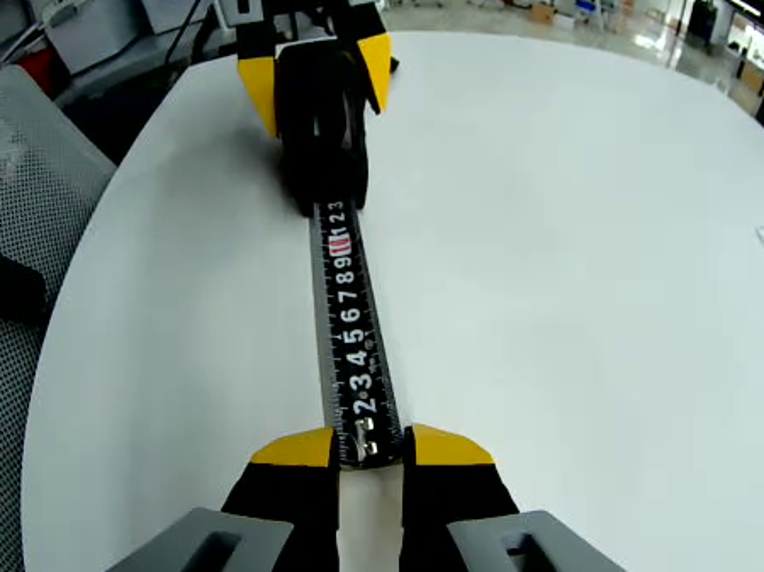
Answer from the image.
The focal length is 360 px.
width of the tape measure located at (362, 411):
26 mm
